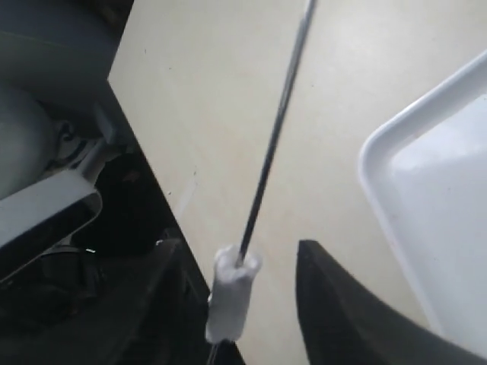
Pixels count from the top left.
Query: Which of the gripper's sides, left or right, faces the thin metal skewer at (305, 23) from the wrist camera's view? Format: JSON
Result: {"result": "right"}
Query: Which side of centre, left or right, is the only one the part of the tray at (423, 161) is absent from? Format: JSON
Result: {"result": "left"}
